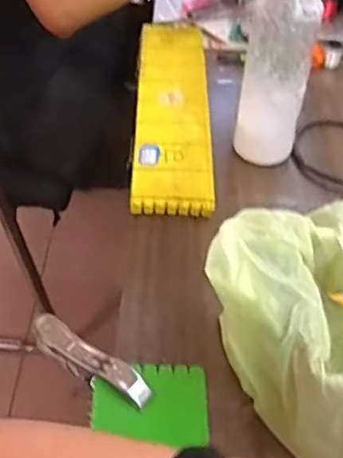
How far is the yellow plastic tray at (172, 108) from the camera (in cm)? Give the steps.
Edges: (179, 25), (172, 215)
Physical size ≈ 22.2 cm
Apparent size = √((179 - 172)² + (215 - 25)²) = 190 px
Focal length ≈ 600 px
Depth = focal length · physical size / apparent size = 600 · 22.2 / 190 = 70.1 cm
